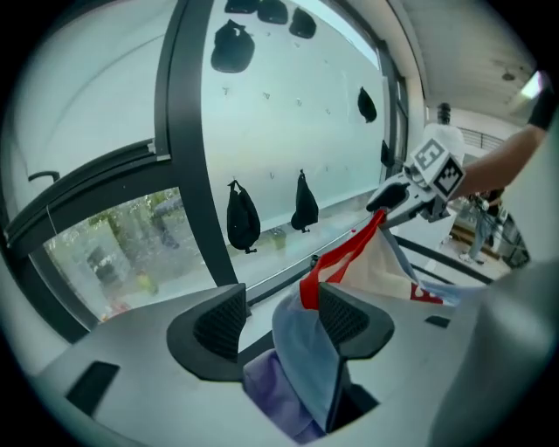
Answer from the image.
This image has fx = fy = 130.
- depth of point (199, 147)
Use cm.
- ~25.1 cm
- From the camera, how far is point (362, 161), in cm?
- ~86.8 cm
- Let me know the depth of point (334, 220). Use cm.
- ~93.4 cm
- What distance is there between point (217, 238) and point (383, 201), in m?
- ~0.440 m
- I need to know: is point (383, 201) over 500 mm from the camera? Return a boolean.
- False
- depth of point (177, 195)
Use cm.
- ~31.8 cm
